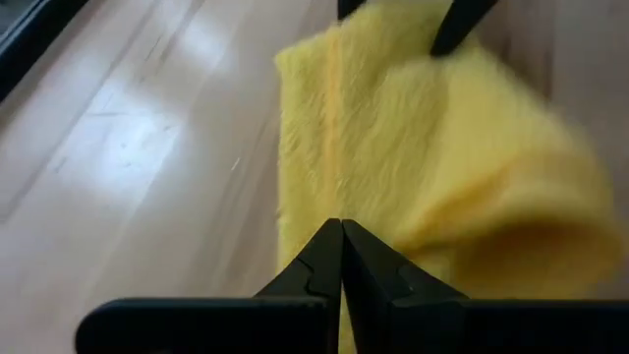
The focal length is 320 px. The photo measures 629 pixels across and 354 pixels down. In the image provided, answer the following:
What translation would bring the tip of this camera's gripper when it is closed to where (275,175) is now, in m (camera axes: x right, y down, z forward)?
(-0.030, -0.021, 0.049)

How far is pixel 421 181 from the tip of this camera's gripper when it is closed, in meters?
0.044

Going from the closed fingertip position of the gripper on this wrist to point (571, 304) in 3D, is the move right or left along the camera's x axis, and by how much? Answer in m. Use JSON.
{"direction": "right", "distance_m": 0.018}

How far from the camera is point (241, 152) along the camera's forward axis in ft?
0.558

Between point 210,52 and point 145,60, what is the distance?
0.055 m

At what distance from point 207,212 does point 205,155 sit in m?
0.035

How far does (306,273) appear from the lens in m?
0.066

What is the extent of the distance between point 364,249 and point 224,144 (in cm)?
12.0

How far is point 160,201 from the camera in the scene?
0.557 ft

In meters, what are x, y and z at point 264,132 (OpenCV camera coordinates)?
(-0.028, -0.026, 0.172)

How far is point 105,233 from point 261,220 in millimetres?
90

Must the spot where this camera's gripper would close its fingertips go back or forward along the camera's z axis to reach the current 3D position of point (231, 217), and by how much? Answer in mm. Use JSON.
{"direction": "forward", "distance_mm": 44}

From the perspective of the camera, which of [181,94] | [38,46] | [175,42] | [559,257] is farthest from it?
[38,46]

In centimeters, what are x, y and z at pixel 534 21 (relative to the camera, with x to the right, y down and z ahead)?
(11.0, -8.0, 15.9)

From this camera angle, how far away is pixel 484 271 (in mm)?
109

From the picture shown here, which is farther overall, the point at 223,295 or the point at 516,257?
the point at 223,295

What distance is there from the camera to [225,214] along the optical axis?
156 mm

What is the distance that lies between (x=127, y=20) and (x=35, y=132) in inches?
4.54

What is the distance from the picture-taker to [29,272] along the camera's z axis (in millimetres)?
170

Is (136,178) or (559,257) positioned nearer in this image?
(559,257)

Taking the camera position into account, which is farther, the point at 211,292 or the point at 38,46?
the point at 38,46

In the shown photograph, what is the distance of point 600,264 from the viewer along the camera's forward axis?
100mm

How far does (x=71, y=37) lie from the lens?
0.901 feet

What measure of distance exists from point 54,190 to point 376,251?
0.211 meters

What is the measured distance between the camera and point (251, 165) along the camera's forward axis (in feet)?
0.541

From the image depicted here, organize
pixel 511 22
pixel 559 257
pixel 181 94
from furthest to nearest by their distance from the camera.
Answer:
pixel 181 94, pixel 511 22, pixel 559 257

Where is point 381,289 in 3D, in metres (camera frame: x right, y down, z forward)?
(0.013, 0.022, 0.062)
